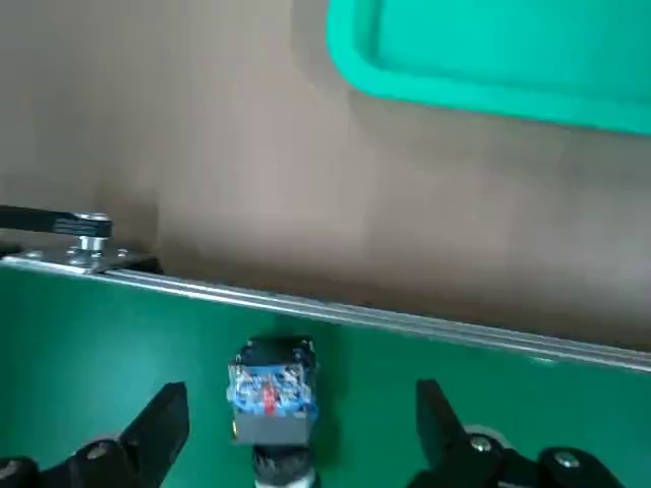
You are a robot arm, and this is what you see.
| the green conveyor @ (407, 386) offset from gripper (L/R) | 4.9 cm right. |
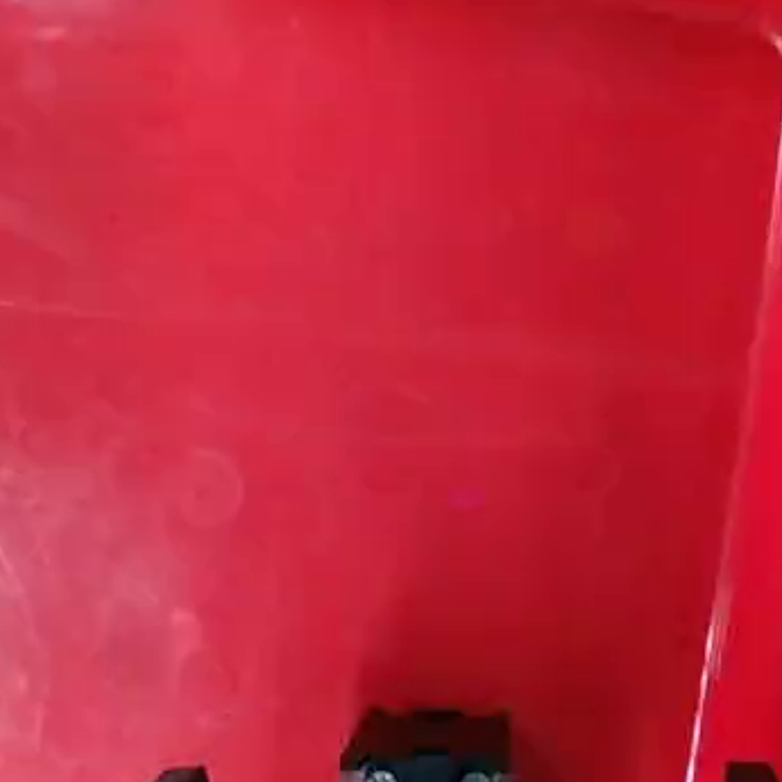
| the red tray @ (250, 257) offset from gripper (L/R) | 4.8 cm left. |
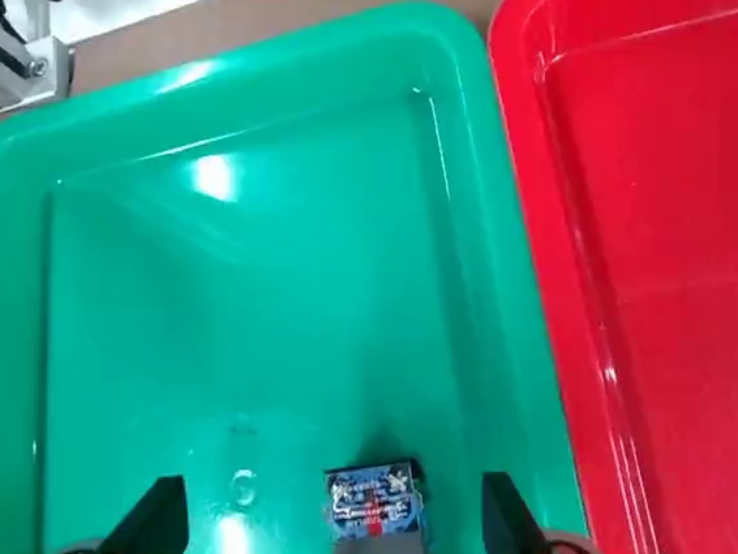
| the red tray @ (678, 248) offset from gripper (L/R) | 13.3 cm right. |
